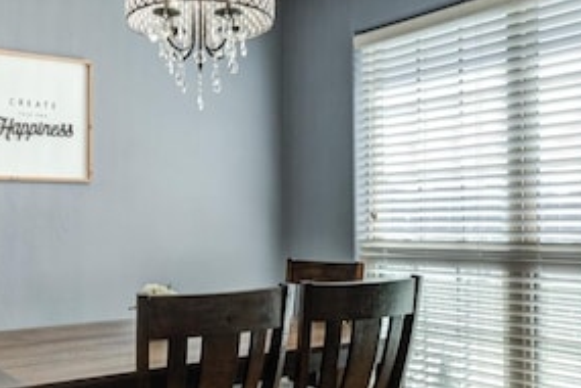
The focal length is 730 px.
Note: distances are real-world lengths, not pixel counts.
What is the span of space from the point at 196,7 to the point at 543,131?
1.48m

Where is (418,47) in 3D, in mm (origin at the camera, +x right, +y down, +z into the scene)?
(574, -668, 3532)

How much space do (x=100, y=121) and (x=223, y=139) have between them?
2.42ft

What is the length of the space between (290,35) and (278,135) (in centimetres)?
56

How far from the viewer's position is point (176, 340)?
70.0 inches

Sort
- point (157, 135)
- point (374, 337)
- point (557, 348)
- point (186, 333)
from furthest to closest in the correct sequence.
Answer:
point (157, 135), point (557, 348), point (374, 337), point (186, 333)

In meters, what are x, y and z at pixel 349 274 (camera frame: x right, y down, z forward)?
(0.24, 0.34, 3.11)

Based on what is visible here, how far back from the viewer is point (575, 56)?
9.74 ft

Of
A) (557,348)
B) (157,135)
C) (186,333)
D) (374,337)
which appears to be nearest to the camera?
(186,333)

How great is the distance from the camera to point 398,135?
11.8ft

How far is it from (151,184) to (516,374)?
72.9 inches

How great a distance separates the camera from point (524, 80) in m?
3.13

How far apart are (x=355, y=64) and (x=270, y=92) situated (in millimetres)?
576

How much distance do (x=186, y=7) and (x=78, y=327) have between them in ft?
4.12

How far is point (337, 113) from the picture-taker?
389 cm

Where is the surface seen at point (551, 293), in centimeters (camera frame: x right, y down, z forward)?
(100, 39, 302)

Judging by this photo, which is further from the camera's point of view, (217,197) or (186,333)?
(217,197)

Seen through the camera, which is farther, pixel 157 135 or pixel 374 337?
pixel 157 135

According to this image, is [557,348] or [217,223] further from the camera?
[217,223]

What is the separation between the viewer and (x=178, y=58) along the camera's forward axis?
8.52 ft

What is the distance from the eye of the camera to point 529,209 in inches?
122

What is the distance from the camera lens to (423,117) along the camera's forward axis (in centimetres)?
350

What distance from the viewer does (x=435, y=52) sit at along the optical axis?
11.3 ft
